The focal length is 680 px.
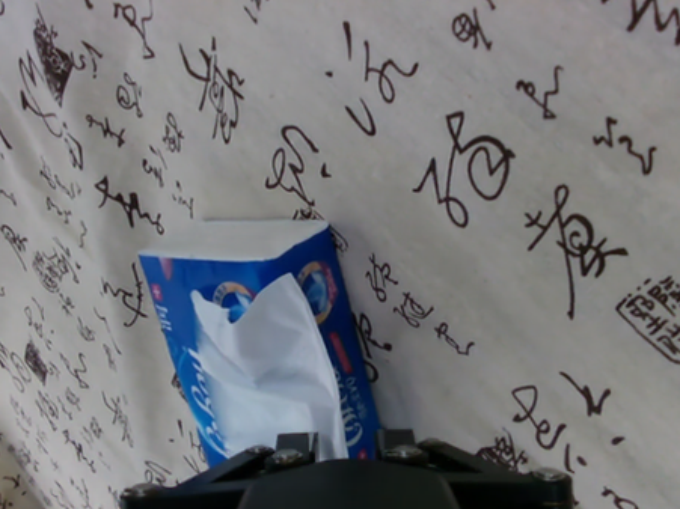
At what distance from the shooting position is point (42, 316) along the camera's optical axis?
53.4cm

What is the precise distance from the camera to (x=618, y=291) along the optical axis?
23.3 centimetres

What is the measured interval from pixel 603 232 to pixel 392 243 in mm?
88

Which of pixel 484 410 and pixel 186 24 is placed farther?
pixel 186 24

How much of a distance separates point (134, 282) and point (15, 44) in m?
0.16

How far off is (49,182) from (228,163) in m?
0.18

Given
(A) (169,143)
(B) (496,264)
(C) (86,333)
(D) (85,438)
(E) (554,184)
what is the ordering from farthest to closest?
1. (D) (85,438)
2. (C) (86,333)
3. (A) (169,143)
4. (B) (496,264)
5. (E) (554,184)

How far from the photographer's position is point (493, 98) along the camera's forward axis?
23.5 cm

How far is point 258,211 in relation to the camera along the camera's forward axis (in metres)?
0.33

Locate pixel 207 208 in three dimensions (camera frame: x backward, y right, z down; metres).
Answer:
(-0.356, -0.069, -0.024)

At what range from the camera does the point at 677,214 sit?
0.21m

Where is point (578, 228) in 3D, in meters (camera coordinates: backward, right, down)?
(-0.234, 0.082, -0.009)

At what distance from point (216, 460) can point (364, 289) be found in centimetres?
12.0

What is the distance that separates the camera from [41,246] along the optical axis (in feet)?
1.60

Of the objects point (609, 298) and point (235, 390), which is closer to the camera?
point (609, 298)

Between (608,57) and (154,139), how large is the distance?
0.789ft

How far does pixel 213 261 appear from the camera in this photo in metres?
0.30

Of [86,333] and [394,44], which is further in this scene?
[86,333]

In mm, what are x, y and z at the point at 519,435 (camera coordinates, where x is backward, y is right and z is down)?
(-282, 75, 76)

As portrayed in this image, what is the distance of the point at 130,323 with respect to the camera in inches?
17.07

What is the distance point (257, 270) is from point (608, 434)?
0.15 m

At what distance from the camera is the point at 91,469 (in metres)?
0.60

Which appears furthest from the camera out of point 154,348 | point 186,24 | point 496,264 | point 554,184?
point 154,348
